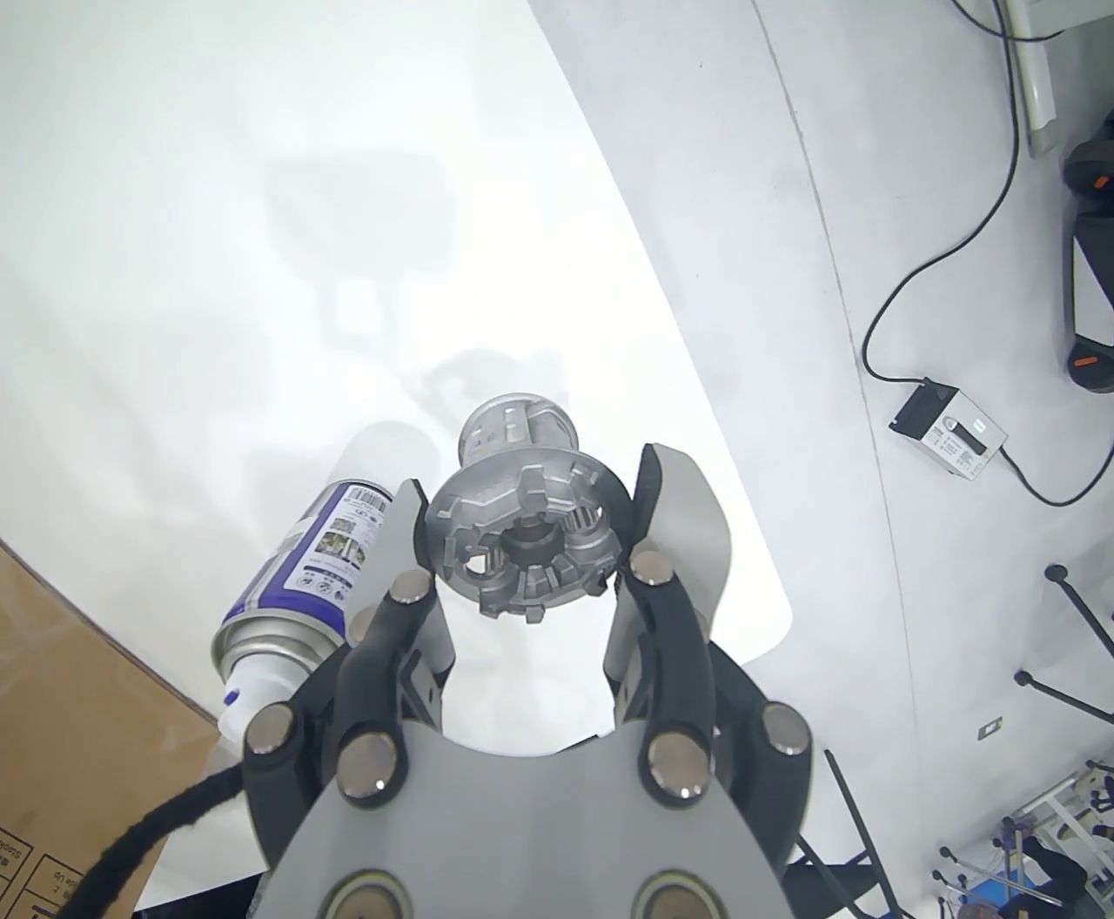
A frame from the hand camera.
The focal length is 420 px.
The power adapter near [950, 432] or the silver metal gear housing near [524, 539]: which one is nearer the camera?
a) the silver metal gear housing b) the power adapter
a) the silver metal gear housing
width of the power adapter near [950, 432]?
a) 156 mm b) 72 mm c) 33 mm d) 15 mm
a) 156 mm
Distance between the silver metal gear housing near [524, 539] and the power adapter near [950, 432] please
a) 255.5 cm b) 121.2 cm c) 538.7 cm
b) 121.2 cm
